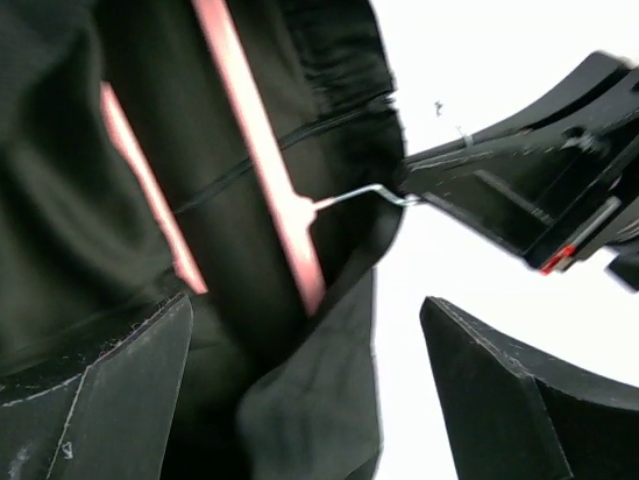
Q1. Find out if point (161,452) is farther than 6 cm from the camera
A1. yep

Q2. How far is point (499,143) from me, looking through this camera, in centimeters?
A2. Roughly 21.4 cm from the viewpoint.

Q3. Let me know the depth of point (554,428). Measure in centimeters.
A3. I'd say 7.0 cm.

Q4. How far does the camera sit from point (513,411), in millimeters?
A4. Estimated at 85 mm.

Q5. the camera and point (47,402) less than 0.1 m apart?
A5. yep

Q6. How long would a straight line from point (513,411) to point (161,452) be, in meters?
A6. Just about 0.089 m.

